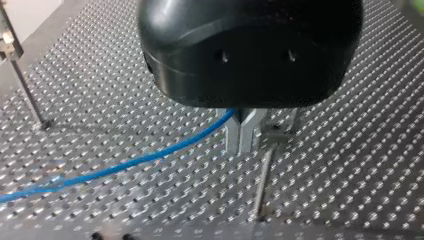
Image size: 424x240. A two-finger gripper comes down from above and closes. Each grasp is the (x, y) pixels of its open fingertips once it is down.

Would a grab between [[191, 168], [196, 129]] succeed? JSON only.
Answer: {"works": false, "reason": "off_balance"}

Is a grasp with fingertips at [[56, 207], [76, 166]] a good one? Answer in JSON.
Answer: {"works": false, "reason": "slips"}

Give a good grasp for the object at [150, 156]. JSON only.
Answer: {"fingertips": [[126, 198], [134, 157]]}

